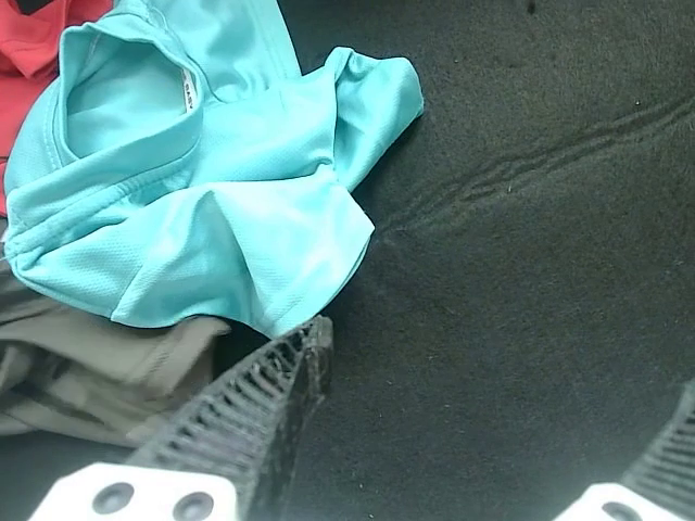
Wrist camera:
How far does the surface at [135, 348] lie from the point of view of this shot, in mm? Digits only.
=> 231
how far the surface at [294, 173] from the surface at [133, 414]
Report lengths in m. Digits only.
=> 0.151
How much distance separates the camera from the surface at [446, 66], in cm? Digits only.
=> 29.8
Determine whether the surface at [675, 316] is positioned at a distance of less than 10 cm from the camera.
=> No.
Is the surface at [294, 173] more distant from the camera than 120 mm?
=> Yes.
